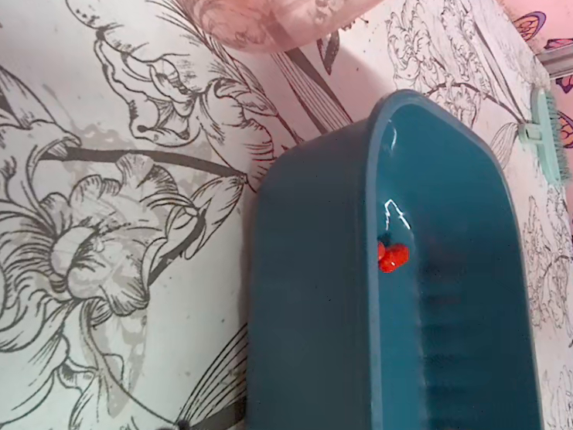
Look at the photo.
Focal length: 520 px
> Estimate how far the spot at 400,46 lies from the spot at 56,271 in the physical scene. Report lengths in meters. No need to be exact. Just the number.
0.27
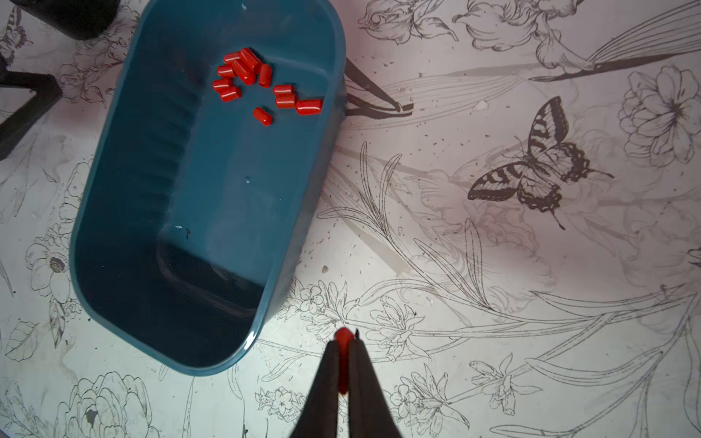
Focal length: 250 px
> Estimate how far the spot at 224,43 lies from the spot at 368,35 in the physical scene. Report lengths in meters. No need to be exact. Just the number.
0.13
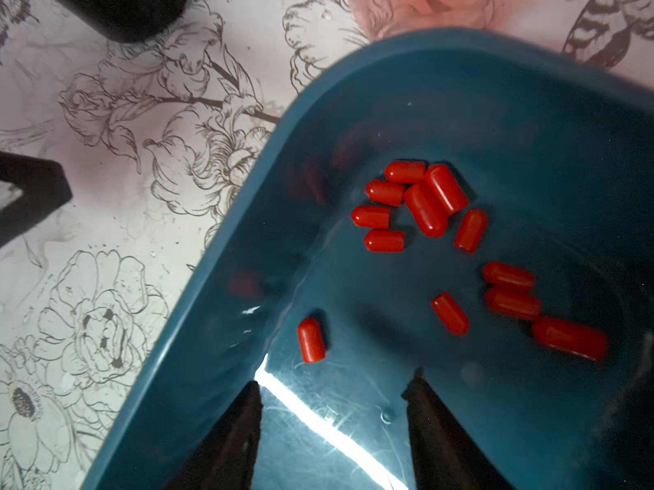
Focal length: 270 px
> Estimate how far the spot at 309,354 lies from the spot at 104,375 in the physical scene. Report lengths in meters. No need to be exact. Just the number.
0.14
